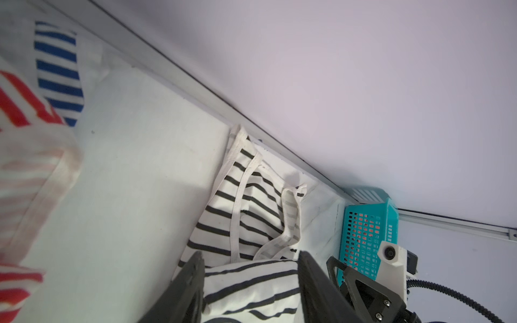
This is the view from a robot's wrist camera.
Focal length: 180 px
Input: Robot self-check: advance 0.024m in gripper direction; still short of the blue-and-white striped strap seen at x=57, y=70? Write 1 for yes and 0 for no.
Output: 1
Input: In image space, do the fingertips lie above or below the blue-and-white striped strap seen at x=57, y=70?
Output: below
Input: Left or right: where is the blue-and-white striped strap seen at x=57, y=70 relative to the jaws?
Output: left
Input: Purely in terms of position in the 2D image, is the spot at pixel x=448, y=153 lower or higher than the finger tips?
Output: higher
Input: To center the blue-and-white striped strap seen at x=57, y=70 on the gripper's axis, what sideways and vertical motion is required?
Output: left 0.119m; up 0.084m
